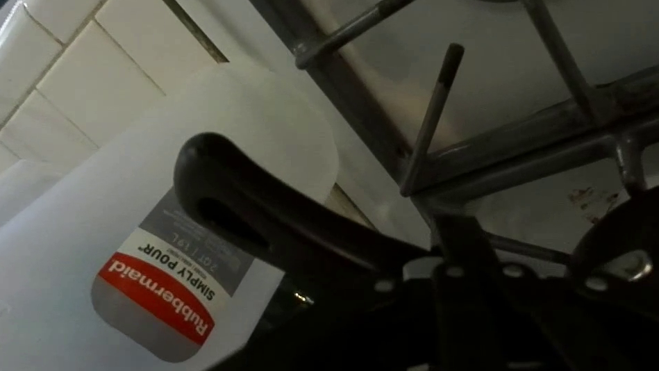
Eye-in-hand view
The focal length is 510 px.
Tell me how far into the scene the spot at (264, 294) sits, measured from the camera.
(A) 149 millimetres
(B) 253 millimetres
B
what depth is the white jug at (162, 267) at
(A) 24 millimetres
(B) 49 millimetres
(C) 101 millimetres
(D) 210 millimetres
D
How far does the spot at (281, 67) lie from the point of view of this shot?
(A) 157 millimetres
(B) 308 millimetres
B
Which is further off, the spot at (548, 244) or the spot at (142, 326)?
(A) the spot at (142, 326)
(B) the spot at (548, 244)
B
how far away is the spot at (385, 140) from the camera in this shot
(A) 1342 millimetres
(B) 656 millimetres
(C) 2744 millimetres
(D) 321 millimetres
D
